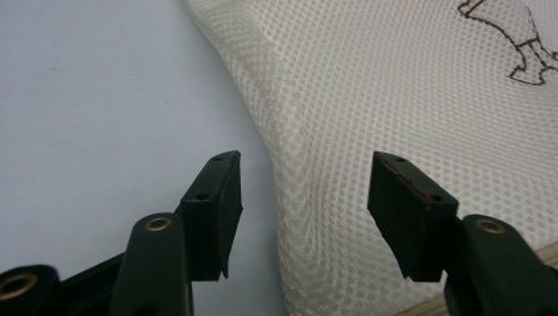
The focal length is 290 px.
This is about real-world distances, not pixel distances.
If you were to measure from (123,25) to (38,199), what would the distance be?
0.435 feet

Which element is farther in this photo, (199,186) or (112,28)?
(112,28)

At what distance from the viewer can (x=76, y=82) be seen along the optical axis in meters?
0.174

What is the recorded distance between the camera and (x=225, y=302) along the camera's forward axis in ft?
0.375

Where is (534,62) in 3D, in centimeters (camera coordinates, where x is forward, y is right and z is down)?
(17.7, 16.0, -6.0)

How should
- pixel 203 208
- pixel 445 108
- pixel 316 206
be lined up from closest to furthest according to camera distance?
1. pixel 203 208
2. pixel 316 206
3. pixel 445 108

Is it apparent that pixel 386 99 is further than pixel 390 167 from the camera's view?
Yes

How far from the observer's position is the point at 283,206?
112 mm

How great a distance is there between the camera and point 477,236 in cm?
6.3

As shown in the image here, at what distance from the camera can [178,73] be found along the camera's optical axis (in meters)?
0.179

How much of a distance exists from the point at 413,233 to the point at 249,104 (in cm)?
10.5

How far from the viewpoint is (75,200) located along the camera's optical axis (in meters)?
0.135

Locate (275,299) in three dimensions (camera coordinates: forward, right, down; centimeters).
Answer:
(10.8, -0.1, 5.4)

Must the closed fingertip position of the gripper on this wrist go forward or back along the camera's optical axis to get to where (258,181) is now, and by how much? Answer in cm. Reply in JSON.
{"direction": "forward", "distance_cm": 2.8}

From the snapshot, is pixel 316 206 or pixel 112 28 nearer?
pixel 316 206

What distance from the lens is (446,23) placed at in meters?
0.193

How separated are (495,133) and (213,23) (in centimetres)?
17.6

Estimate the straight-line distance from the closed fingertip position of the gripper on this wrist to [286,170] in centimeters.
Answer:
0.8

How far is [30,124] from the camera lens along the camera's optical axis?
15.8 cm

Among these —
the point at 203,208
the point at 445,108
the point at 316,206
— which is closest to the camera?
the point at 203,208

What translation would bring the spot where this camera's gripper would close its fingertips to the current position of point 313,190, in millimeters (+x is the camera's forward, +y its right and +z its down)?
(15, 6, 7)

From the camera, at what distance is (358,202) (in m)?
0.122

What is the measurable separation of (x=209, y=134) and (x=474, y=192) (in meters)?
0.133

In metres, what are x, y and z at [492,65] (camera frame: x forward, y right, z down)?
(0.181, 0.136, -0.059)

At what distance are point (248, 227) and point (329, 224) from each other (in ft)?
0.124

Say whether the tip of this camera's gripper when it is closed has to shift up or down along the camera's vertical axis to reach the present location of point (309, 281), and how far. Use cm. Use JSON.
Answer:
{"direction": "down", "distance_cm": 3.5}

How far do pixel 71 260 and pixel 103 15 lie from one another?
0.178 meters
